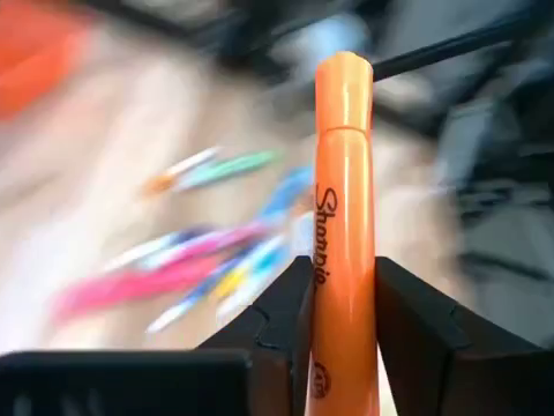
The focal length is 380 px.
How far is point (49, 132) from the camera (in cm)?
39.1
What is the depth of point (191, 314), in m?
0.343
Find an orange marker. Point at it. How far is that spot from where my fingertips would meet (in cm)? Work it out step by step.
Where the fingertips would meet: at (345, 277), depth: about 11.0 cm
Orange marker: at (343, 386), depth: about 8.8 cm
Forward = object depth - fingertip depth = 8.8 - 11.0 = -2.2 cm
Right of the fingertips: about -0.2 cm
Down from the fingertips: about 2.2 cm
Straight-line distance = sqrt(forward^2 + right^2 + down^2) = sqrt((-2.2)^2 + (-0.2)^2 + 2.2^2) = 3.1 cm
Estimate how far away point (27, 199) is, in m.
0.344
